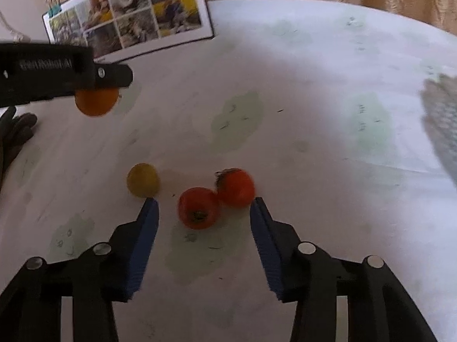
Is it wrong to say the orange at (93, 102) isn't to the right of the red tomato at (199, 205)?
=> no
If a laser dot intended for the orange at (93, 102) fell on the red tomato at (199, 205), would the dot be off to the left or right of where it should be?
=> right
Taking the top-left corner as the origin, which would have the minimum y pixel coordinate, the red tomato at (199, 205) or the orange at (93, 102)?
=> the orange
